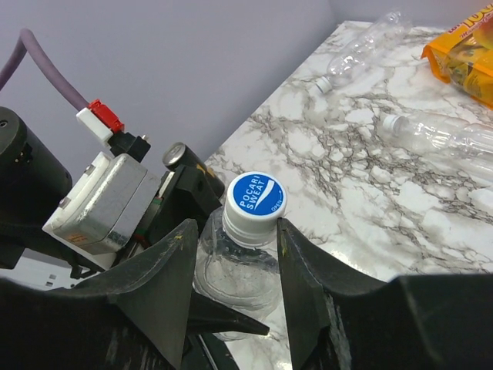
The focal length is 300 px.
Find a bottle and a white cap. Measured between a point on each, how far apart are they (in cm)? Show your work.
Bottle: pixel (236, 266), depth ≈ 17.6 cm
White cap: pixel (256, 196), depth ≈ 14.4 cm
Difference in the image plane ≈ 4.3 cm
Depth difference = 17.6 - 14.4 = 3.2 cm
Distance = √(difference in the image plane² + depth difference²) = √(4.3² + 3.2²) = 5.4 cm
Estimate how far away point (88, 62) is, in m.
0.56
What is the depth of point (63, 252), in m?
0.22
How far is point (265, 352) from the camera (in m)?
0.43
